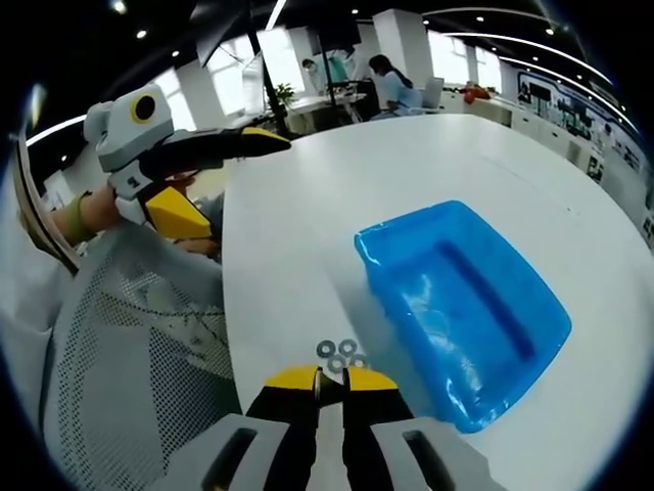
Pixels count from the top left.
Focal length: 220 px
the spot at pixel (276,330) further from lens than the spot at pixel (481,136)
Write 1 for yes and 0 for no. 0
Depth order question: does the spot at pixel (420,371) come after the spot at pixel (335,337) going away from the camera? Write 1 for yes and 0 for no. 0
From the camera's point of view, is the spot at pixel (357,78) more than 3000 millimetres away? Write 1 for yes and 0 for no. 0
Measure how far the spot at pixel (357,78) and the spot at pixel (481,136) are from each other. About 1372 millimetres.
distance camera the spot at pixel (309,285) I'd estimate 215 millimetres.
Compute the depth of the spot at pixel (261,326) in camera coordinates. Maybe 192 millimetres.
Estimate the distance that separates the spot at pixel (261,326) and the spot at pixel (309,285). Around 63 millimetres.
